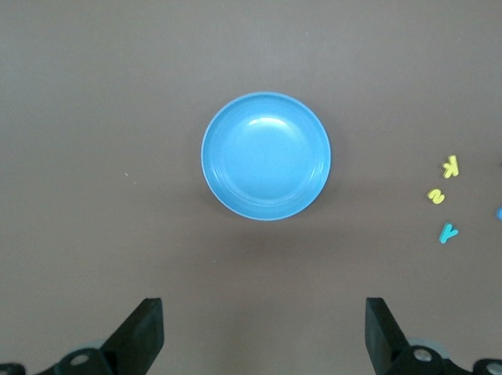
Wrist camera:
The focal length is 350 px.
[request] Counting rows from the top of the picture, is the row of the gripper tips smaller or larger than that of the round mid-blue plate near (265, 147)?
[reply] The row number is larger for the gripper tips.
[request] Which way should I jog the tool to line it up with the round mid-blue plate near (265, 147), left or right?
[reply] Left, I think.
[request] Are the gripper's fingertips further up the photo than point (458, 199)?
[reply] No.
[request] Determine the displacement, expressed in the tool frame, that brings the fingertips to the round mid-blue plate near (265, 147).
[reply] Move 2.5 cm to the left, 7.3 cm up and 38.4 cm forward.
